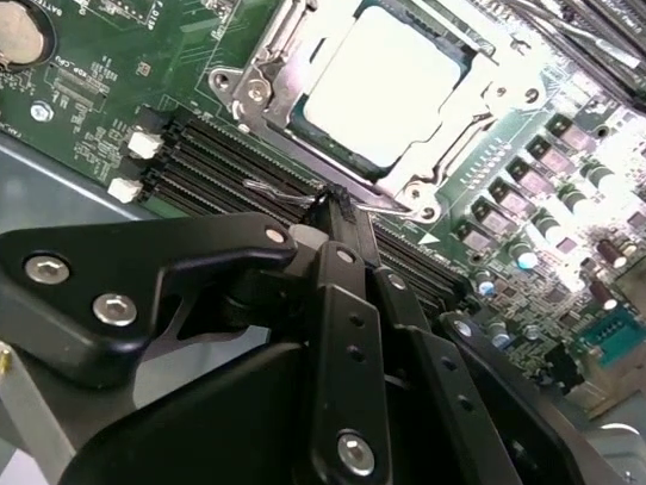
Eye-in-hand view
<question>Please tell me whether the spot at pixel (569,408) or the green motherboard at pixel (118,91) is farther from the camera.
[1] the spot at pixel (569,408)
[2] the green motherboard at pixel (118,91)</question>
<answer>1</answer>
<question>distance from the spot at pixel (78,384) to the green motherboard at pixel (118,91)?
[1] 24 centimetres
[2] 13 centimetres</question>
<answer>2</answer>
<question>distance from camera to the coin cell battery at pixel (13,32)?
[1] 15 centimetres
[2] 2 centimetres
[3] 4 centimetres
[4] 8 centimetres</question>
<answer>1</answer>
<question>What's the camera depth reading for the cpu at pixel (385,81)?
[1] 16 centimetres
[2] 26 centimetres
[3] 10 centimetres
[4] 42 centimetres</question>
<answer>1</answer>
